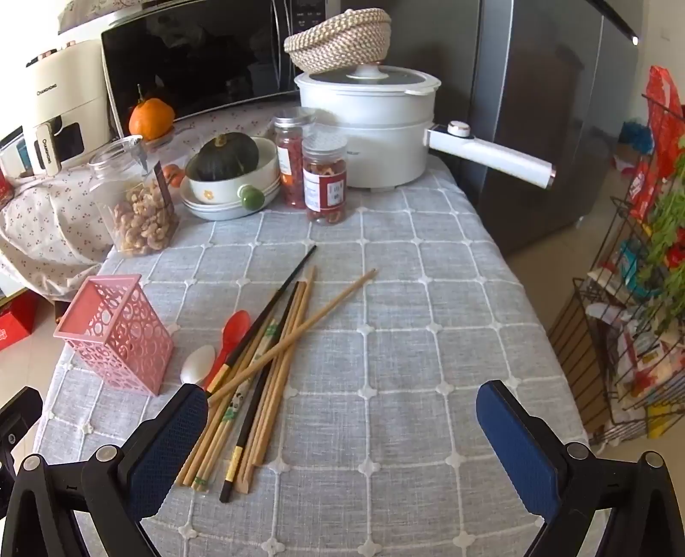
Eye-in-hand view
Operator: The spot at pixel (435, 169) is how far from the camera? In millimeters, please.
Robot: 574 millimeters
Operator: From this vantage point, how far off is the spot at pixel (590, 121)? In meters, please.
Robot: 0.633 meters
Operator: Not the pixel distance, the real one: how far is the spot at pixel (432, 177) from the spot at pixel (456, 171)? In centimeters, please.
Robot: 12.3 centimeters
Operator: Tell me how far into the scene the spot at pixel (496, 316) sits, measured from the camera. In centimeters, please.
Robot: 33.2 centimeters
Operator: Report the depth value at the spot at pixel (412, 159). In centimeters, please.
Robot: 47.9 centimeters
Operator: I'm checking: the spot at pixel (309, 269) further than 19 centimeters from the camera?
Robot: yes
